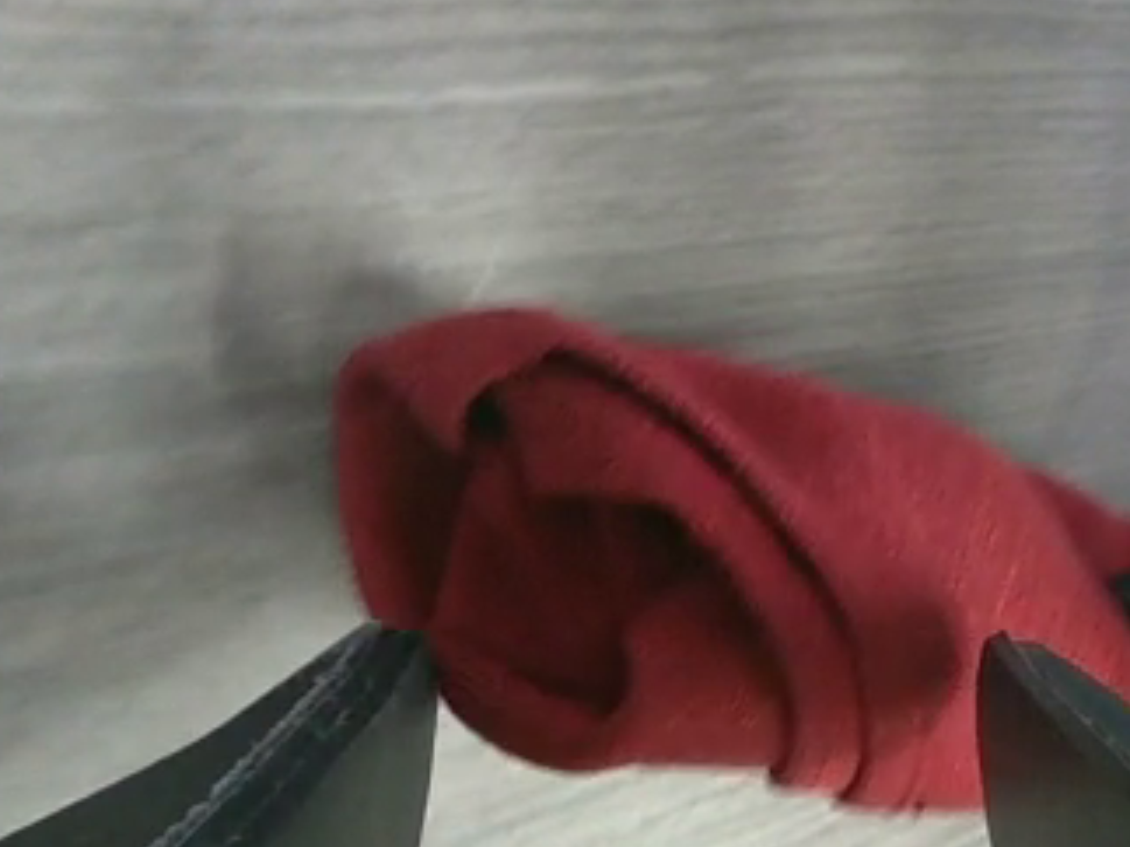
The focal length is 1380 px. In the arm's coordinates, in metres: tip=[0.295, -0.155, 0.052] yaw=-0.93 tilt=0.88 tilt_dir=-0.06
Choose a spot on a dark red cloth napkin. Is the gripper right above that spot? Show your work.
Dark red cloth napkin: at (666, 558)
Where the gripper would land: (703, 666)
Gap right in the image ≈ -0.001 m
Gap up in the image ≈ 0.011 m
Image right, in the arm's axes = (cos(yaw), sin(yaw)) = (cos(-0.93), sin(-0.93)) = (0.598, -0.802)
Image up, in the arm's axes = (-sin(yaw), cos(yaw)) = (0.802, 0.598)
Move = gap right × image right + gap up × image up = -0.001 × (0.598, -0.802) + 0.011 × (0.802, 0.598) = (0.008, 0.007) m
New position = tip + move = (0.295, -0.155) + (0.008, 0.007) = (0.303, -0.148) m
Length of the move = √(0.008² + 0.007²) = 0.011 m
Lined up (within 0.02 m)? 0.011 < 0.02, so yes
